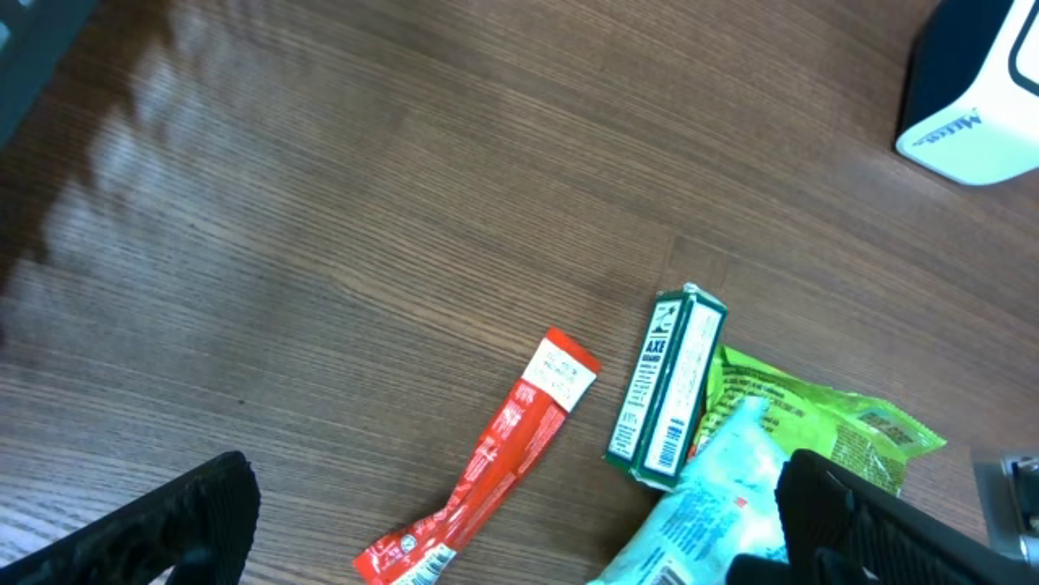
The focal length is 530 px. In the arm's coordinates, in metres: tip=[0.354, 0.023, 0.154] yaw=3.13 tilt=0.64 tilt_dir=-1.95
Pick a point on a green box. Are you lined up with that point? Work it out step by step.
Green box: at (655, 429)
Spot straight below the gripper: (428, 408)
Gap right in the image ≈ 0.104 m
Gap up in the image ≈ -0.009 m
Image right, in the arm's axes = (cos(yaw), sin(yaw)) = (cos(3.13), sin(3.13)) = (-1.000, 0.012)
Image up, in the arm's axes = (-sin(yaw), cos(yaw)) = (-0.012, -1.000)
Move = gap right · image right + gap up · image up = 0.104 · (-1.000, 0.012) + (-0.009) · (-0.012, -1.000) = (-0.104, 0.010) m
Goal = tip + move = (0.354, 0.023) + (-0.104, 0.010) = (0.250, 0.033) m
Length of the move = √((-0.104)² + 0.010²) = 0.104 m
Lined up (within 0.02 m)? 0.104 ≥ 0.02, so no
